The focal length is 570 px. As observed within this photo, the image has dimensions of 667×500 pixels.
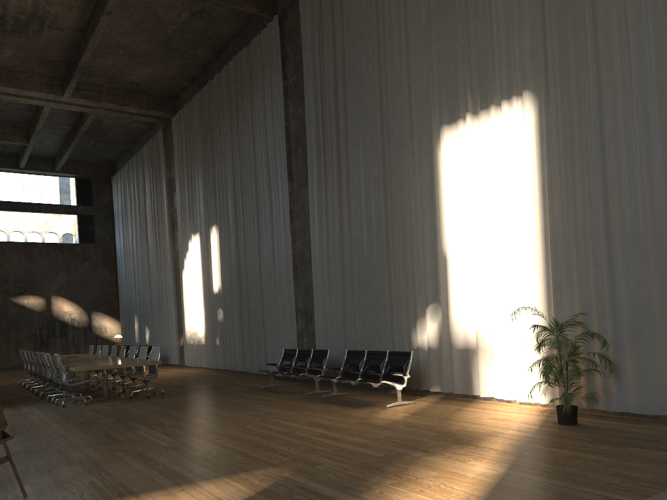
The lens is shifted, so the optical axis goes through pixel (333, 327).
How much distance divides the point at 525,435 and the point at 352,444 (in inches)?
76.3

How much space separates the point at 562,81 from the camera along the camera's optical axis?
753 centimetres

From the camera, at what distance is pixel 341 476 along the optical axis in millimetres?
5067

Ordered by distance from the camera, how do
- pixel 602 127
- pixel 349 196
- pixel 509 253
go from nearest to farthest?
pixel 602 127
pixel 509 253
pixel 349 196

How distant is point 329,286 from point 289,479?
24.6 ft

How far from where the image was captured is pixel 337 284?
39.5 ft

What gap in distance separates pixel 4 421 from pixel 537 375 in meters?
6.52

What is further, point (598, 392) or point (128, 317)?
point (128, 317)

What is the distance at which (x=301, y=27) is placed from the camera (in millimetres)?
12650

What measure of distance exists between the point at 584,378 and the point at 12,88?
17898mm

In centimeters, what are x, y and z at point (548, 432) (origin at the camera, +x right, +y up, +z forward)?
(242, -119, 644)

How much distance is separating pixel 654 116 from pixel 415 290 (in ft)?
14.6

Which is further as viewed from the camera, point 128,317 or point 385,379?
point 128,317

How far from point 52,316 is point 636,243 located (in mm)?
25443

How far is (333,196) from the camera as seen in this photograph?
473 inches

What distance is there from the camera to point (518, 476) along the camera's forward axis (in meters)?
4.81

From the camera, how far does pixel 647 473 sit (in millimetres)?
4687

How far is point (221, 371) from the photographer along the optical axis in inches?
693

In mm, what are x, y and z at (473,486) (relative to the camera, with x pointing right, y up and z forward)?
(1119, -1276, 4583)

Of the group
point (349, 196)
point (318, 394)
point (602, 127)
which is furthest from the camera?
point (349, 196)

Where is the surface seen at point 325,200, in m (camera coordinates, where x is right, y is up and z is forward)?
(-0.17, 2.69, 12.17)

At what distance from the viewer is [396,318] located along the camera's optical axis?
10475mm
